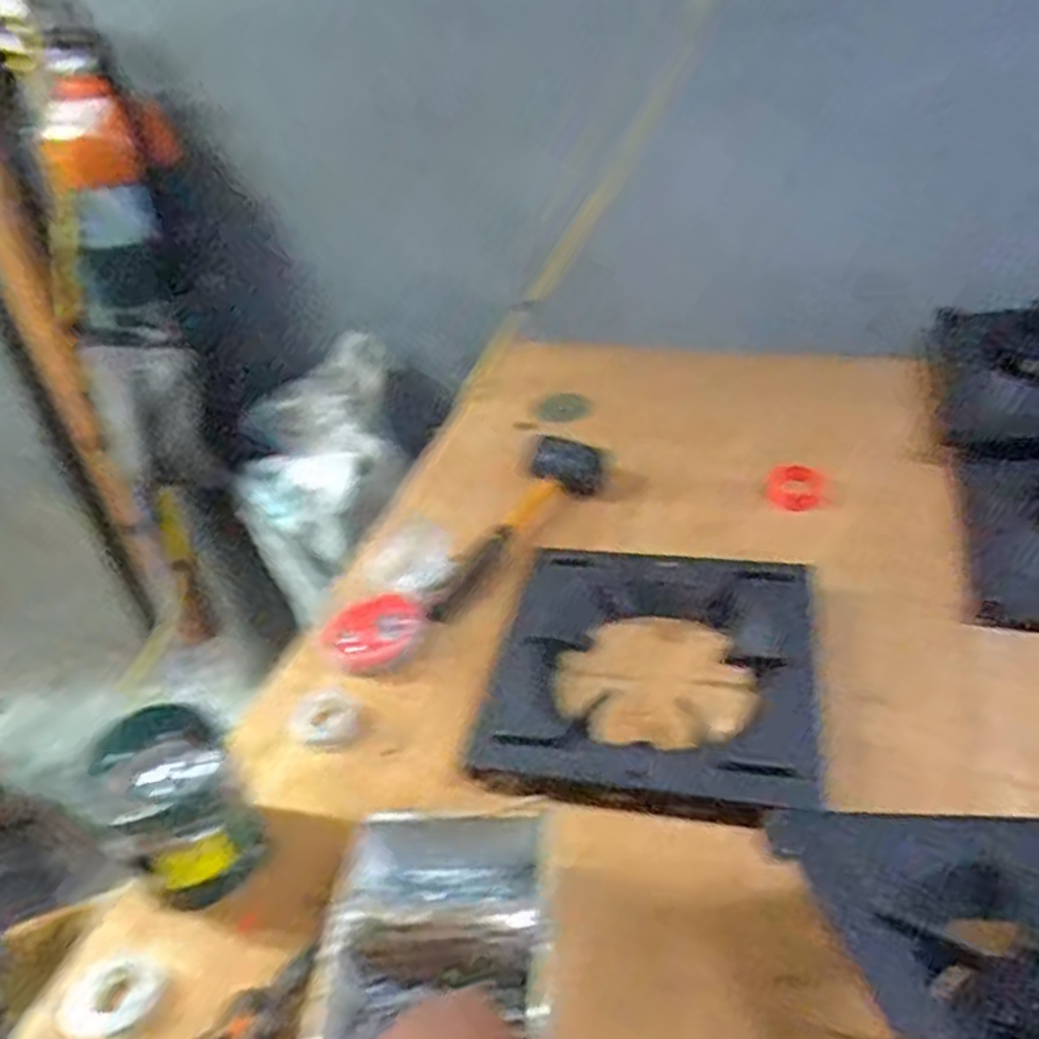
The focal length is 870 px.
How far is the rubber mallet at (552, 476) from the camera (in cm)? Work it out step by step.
Endpoints: (570, 438), (444, 622)
Physical span ≈ 28.2 cm
Apparent span = √((570 - 444)² + (622 - 438)²) = 223 px
Distance from the camera = focal length · physical span / apparent span = 870 · 28.2 / 223 = 110.0 cm
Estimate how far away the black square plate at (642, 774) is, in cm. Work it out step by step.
Endpoints: (467, 740), (820, 740)
Physical span ≈ 34.7 cm
Apparent span = 820 - 467 = 353 px
Distance from the camera = focal length · physical span / apparent span = 870 · 34.7 / 353 = 85.5 cm
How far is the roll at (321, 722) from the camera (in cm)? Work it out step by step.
Endpoints: (289, 719), (362, 719)
Physical span ≈ 7.1 cm
Apparent span = 362 - 289 = 73 px
Distance from the camera = focal length · physical span / apparent span = 870 · 7.1 / 73 = 84.6 cm
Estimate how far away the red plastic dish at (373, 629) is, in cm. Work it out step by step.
Endpoints: (320, 632), (424, 632)
Physical span ≈ 11.2 cm
Apparent span = 424 - 320 = 104 px
Distance from the camera = focal length · physical span / apparent span = 870 · 11.2 / 104 = 93.7 cm
